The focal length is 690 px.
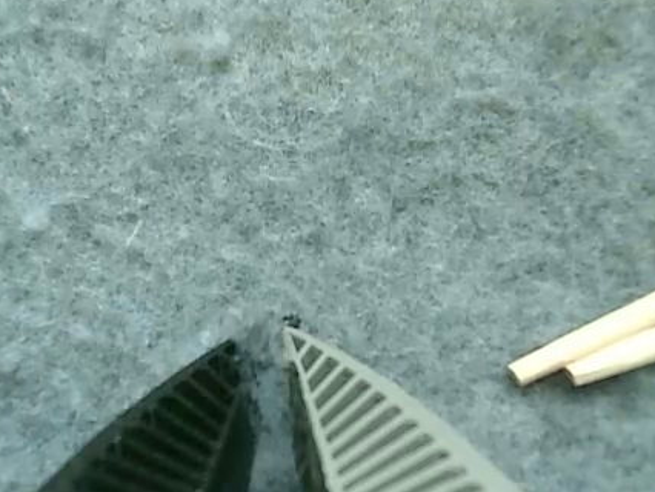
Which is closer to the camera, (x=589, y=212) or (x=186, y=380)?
(x=186, y=380)

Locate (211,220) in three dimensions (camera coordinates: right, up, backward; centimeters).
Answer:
(-2.3, 0.5, -13.6)

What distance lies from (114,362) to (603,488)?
0.094m

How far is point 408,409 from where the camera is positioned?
101 millimetres

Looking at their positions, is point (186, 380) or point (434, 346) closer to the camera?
point (186, 380)

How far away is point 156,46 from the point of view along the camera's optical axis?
138 millimetres

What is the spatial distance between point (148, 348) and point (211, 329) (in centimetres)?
1.3

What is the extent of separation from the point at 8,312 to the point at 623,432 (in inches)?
4.69

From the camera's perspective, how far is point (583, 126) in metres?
0.133

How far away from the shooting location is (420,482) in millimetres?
87

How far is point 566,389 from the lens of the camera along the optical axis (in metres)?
0.131

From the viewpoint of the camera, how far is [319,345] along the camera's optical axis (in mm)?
120

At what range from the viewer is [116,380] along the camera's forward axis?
0.442 feet

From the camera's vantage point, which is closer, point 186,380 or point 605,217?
point 186,380

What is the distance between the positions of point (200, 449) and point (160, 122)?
6.7cm

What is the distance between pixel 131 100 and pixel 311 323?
0.057 metres

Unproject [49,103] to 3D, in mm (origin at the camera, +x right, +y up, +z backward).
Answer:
(-56, 29, -138)

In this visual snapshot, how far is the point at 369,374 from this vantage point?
0.112 m

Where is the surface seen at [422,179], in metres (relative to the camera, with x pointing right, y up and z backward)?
(0.018, 0.013, -0.134)

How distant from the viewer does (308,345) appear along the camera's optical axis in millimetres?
121

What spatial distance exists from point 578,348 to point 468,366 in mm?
20
